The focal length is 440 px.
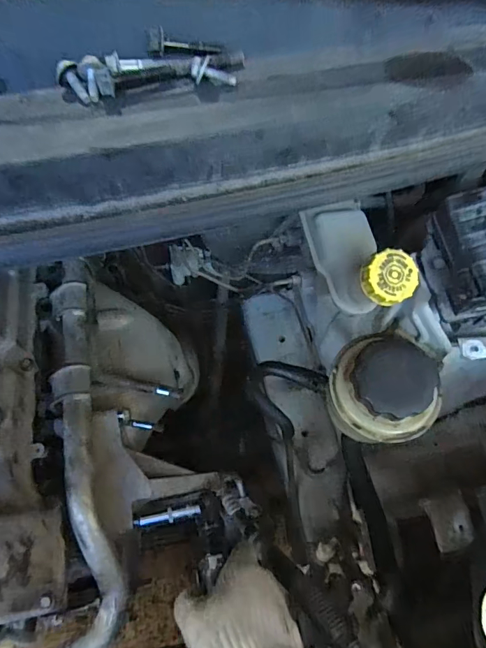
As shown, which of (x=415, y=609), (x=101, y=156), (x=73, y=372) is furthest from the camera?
(x=415, y=609)

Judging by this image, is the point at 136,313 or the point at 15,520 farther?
the point at 136,313

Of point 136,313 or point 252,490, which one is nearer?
point 136,313

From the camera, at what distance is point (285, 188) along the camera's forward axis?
0.27m

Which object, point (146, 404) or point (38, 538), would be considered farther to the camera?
point (146, 404)

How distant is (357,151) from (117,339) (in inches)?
15.71

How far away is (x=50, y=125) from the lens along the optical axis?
0.808 feet

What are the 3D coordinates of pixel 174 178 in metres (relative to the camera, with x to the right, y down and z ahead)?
(-0.041, -0.086, 0.258)

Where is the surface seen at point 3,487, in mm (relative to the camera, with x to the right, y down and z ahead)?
(-220, 150, 400)

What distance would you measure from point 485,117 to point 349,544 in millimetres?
569

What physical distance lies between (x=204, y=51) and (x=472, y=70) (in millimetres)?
171

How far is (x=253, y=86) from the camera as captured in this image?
0.27 metres

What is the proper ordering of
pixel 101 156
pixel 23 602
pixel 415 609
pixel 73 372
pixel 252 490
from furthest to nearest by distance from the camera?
pixel 252 490 → pixel 415 609 → pixel 73 372 → pixel 23 602 → pixel 101 156

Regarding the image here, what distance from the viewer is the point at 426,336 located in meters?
0.45

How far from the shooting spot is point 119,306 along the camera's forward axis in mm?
606

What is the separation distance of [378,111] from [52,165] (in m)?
0.19

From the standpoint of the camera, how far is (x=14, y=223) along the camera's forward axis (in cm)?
25.3

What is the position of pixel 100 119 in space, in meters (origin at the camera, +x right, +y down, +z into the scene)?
(-0.081, -0.116, 0.249)

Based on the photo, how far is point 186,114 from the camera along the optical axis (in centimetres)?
24.9

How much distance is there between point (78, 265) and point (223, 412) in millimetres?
382

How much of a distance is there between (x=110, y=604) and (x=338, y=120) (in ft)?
1.50

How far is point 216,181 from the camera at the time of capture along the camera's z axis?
26.9 centimetres

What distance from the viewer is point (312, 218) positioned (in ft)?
1.48
